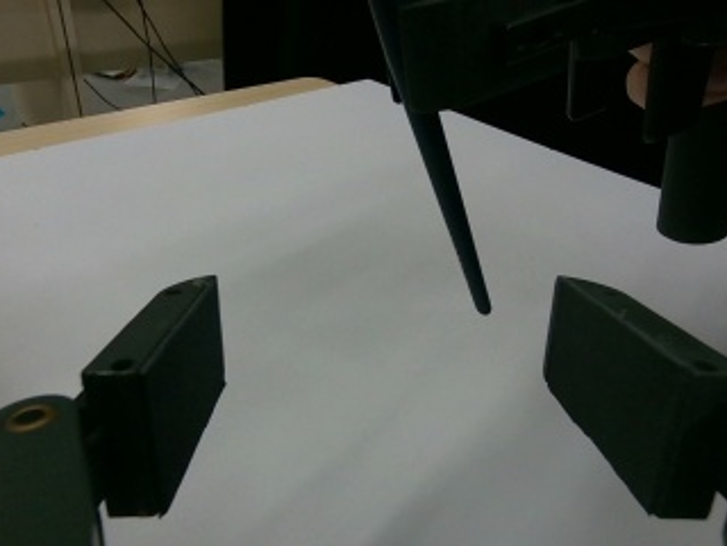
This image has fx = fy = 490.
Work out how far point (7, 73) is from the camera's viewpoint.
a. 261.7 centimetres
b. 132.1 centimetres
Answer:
b
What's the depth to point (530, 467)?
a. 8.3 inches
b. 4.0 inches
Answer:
a
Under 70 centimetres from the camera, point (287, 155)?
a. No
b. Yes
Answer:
b
